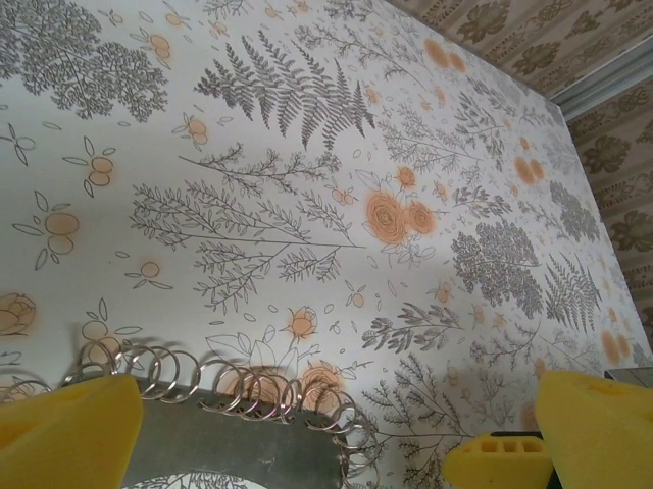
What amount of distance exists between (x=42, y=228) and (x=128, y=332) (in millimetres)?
60

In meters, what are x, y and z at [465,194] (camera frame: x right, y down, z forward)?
(0.136, -0.051, 0.398)

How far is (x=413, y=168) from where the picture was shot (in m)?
0.360

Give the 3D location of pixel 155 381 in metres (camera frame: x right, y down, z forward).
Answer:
(-0.080, 0.063, 0.182)

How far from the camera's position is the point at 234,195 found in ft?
0.787

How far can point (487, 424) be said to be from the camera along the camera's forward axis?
0.995 feet

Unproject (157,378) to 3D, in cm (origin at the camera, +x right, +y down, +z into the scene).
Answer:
(-8.0, 6.2, 18.3)

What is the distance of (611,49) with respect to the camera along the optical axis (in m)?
0.625

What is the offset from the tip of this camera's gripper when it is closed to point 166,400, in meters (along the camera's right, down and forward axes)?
(-0.077, 0.037, 0.088)

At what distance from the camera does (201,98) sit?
25.0cm

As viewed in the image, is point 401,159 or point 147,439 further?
point 401,159

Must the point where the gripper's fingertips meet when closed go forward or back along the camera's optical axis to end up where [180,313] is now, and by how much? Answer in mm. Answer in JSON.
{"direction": "forward", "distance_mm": 105}

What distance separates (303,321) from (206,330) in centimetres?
5.9

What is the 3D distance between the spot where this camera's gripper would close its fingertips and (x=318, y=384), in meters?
0.145

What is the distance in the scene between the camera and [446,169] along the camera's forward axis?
39.1 centimetres

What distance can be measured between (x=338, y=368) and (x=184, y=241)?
0.117m

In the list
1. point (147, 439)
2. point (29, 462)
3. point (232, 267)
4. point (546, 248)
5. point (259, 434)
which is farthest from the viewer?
point (546, 248)

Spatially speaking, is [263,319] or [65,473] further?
[263,319]

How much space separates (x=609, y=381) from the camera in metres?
0.081

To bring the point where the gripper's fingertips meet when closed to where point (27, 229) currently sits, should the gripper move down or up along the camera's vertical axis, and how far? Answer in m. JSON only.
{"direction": "up", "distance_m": 0.041}

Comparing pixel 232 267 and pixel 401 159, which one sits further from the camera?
pixel 401 159

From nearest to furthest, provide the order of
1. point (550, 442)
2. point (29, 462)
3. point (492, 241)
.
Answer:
point (29, 462) → point (550, 442) → point (492, 241)

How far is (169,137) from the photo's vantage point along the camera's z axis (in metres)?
0.227

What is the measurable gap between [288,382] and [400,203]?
178mm

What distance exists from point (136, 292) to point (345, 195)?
0.160 m

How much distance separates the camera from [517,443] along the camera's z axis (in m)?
0.234

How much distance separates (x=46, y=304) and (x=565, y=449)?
191mm
